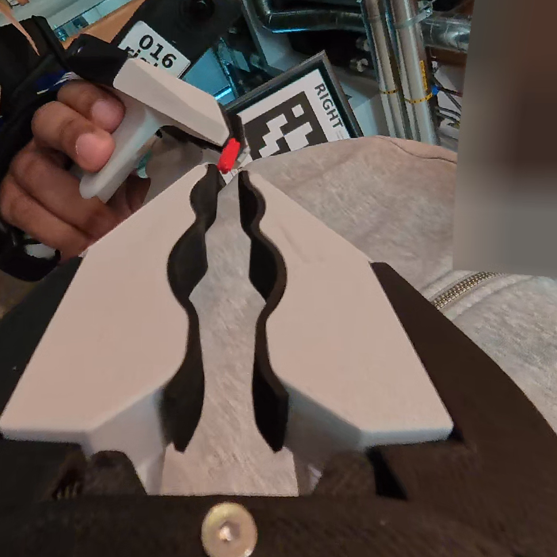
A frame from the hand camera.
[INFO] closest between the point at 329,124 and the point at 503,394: The point at 503,394.
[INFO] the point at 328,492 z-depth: 6.3 cm.
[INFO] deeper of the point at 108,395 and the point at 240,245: The point at 240,245.
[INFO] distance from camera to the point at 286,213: 11.0 cm.
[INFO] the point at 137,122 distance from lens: 16.9 cm.
